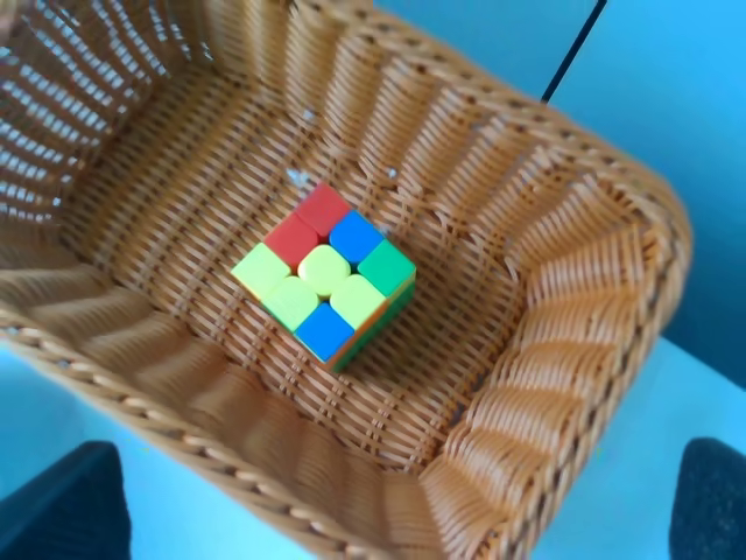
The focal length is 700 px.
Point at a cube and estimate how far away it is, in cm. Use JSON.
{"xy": [324, 270], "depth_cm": 30.0}
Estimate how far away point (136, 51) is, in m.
0.36
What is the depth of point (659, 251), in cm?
28.3
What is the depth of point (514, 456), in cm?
28.6
